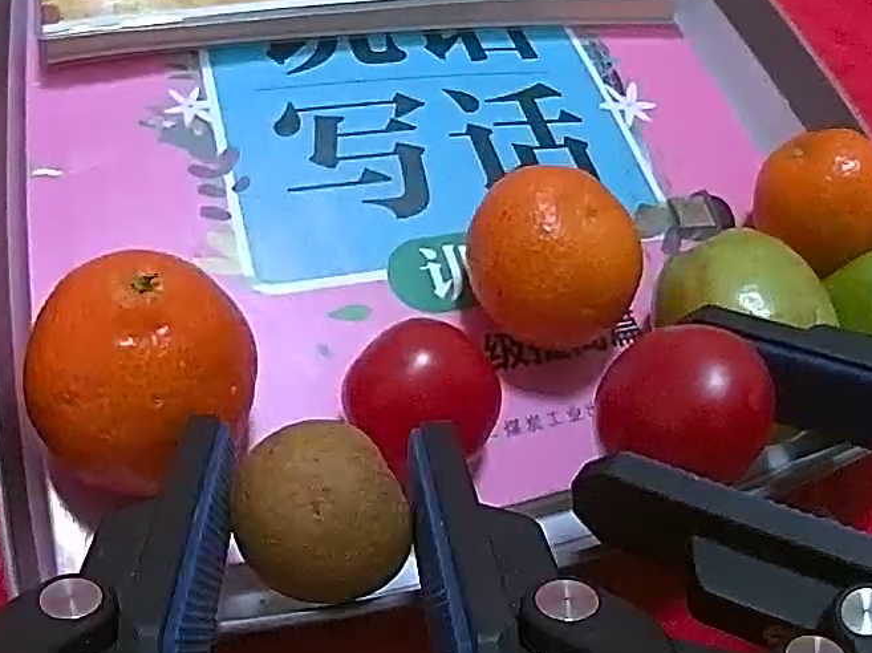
In reality, the brown kiwi is 2.3 cm wide.
Between the red tomato at pixel <422, 374> and the grey shallow tray, the more distant from the lens is the grey shallow tray.
From the viewpoint of this photo, the brown kiwi is 10.2 cm away.
